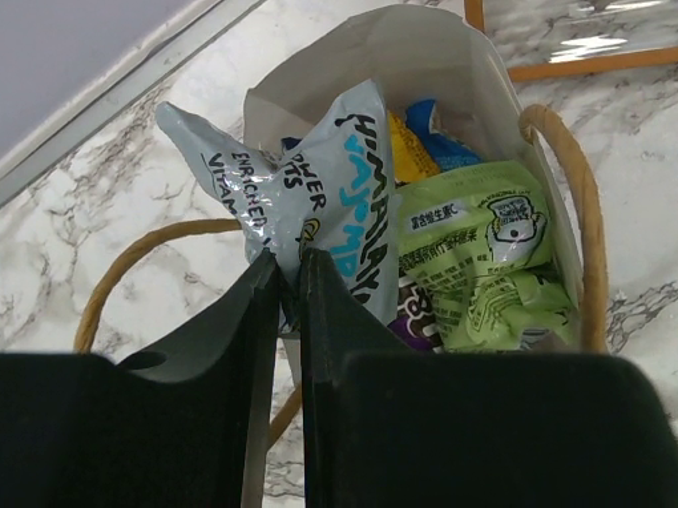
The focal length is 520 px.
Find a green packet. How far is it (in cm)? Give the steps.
Location: (473, 222)
Edge pixels: (416, 280), (551, 245)
Size in the image = sqrt((551 - 416)^2 + (280 - 245)^2) = 139 px
Physical size ≈ 5.3 cm
Distance = focal length * physical size / size in the image = 520 * 5.3 / 139 = 19.8 cm
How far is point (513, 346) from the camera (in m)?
0.190
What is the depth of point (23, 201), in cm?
48.3
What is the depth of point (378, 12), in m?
0.173
